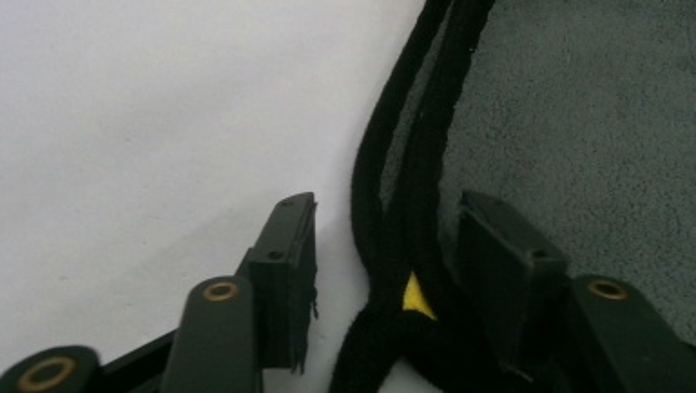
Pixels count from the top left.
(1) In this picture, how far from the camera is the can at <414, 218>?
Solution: I can't see the can here.
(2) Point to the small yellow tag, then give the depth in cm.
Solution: <415, 296>, 9.4 centimetres
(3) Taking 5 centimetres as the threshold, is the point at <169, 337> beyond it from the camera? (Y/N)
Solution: Y.
